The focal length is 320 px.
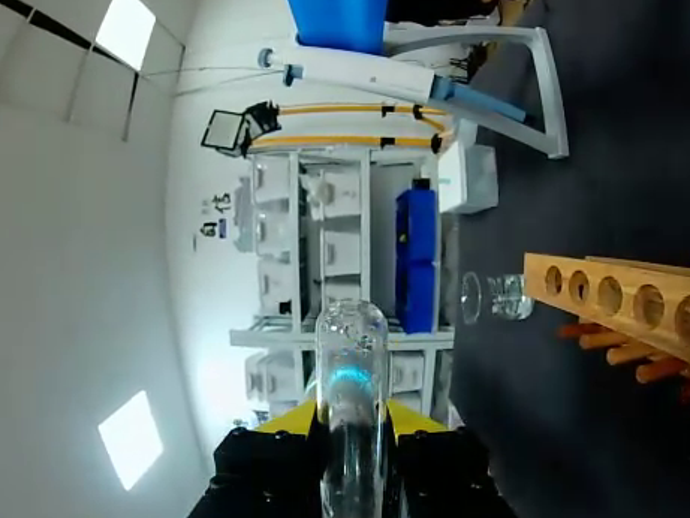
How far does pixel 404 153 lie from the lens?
208.8cm

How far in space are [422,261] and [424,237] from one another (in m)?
0.138

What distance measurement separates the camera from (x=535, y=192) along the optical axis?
33.9cm

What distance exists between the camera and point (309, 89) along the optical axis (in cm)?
225.0

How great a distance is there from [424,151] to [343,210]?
29.09 inches

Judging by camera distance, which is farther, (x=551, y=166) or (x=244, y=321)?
(x=244, y=321)

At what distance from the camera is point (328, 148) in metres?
1.727

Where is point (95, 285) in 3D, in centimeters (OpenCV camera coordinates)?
(-162.8, 12.2, 157.9)

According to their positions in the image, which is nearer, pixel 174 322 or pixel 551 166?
pixel 551 166

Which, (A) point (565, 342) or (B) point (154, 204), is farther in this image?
(B) point (154, 204)

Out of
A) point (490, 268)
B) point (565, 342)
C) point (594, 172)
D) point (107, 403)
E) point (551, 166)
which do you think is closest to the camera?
point (594, 172)

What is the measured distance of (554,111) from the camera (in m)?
0.257

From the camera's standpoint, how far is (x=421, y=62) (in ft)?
7.126

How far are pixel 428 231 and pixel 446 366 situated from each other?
3.169ft

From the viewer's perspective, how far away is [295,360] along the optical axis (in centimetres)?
190.2

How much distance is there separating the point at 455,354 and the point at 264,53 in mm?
681

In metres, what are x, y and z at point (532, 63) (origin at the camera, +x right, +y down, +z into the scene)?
(0.232, -0.256, 0.293)

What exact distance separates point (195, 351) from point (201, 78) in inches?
96.00

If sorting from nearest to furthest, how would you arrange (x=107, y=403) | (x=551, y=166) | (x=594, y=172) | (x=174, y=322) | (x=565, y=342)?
(x=594, y=172) → (x=565, y=342) → (x=551, y=166) → (x=107, y=403) → (x=174, y=322)

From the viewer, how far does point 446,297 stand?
6.716 ft

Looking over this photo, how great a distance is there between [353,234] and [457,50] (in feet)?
6.264

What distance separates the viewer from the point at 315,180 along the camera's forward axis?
1.697 meters

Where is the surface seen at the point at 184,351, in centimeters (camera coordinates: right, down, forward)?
(-144.5, 79.2, 249.0)
